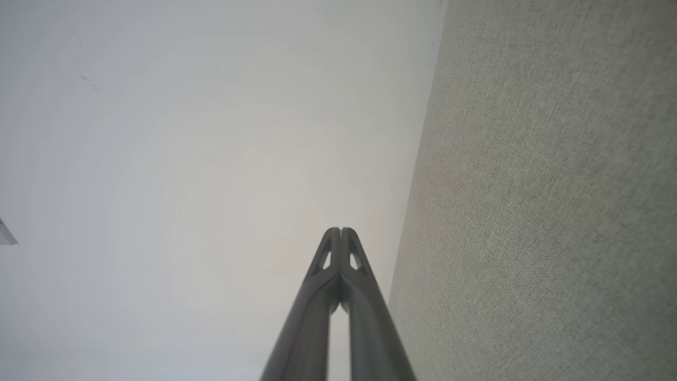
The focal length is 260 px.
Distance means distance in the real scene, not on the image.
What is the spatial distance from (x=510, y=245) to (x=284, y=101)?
0.450m

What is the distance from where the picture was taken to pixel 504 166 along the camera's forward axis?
0.616 ft

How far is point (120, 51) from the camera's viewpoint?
43.4 centimetres

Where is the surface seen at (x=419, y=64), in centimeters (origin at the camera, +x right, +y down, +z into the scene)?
(15.8, -24.4, 50.3)

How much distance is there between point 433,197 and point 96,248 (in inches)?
28.64

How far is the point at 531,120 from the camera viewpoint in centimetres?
16.3

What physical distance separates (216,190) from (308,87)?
0.286 m

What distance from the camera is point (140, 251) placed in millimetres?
600

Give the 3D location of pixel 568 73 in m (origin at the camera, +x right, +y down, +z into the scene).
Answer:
(0.126, -0.064, 0.138)

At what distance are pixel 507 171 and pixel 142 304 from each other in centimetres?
84.3

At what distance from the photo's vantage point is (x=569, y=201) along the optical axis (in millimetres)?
138

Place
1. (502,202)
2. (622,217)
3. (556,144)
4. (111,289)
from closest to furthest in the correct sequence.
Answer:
(622,217)
(556,144)
(502,202)
(111,289)

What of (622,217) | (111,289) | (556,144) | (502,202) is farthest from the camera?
(111,289)

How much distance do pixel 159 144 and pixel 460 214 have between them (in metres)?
0.539

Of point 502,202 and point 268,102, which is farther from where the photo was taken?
point 268,102

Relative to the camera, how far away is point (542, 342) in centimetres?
15.4

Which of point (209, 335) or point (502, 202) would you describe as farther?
point (209, 335)

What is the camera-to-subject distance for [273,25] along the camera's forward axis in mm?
458

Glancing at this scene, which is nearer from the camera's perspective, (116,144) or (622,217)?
(622,217)

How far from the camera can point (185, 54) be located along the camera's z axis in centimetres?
44.7

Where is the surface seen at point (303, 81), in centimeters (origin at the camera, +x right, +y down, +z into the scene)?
(-6.5, -21.0, 50.3)

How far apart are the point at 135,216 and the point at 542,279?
2.278 feet

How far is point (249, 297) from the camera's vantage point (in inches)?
26.82
